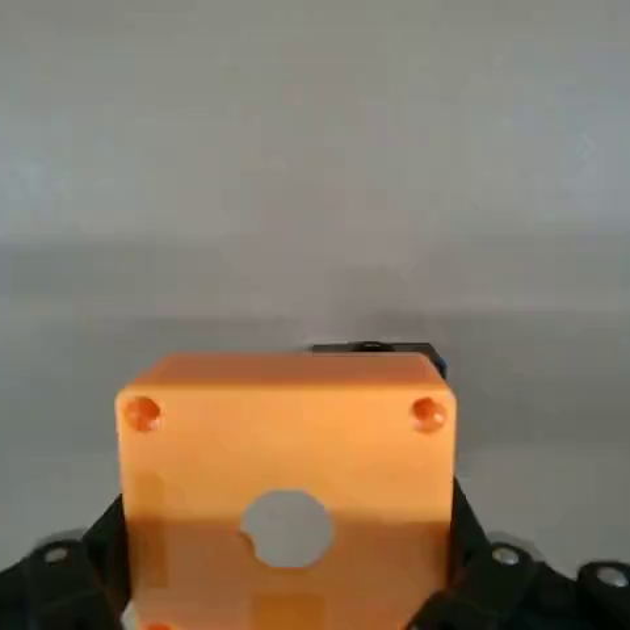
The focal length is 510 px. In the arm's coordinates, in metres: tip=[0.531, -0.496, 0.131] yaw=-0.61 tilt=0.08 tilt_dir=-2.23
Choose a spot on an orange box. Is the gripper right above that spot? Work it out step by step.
Orange box: at (217, 429)
Where the gripper would land: (299, 487)
Error right in the image ~ -0.015 m
Error up in the image ~ 0.034 m
Image right, in the arm's axes = (cos(yaw), sin(yaw)) = (cos(-0.61), sin(-0.61)) = (0.820, -0.573)
Image up, in the arm's axes = (-sin(yaw), cos(yaw)) = (0.573, 0.820)
Move = error right * image right + error up * image up = -0.015 * (0.820, -0.573) + 0.034 * (0.573, 0.820) = (0.007, 0.036) m
Goal = tip + move = (0.531, -0.496) + (0.007, 0.036) = (0.538, -0.460) m
Length of the move = sqrt(0.007**2 + 0.036**2) = 0.037 m
Lined up (within 0.02 m)? 0.037 >= 0.02, so no
